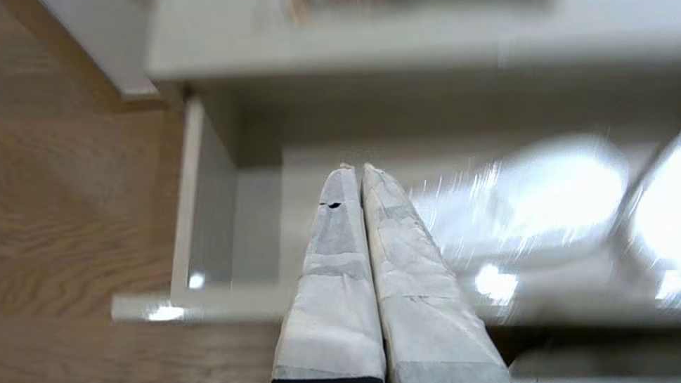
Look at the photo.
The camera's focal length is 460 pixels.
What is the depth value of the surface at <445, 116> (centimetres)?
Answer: Approx. 63.2 cm
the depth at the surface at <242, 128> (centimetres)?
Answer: Approx. 64.3 cm
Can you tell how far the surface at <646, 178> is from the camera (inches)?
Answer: Approx. 22.2 in
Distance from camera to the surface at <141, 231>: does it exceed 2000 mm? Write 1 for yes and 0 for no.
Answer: 0
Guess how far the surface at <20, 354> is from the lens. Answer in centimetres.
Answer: Approx. 94.8 cm
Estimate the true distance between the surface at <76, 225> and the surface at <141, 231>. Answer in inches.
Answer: Approx. 6.5 in
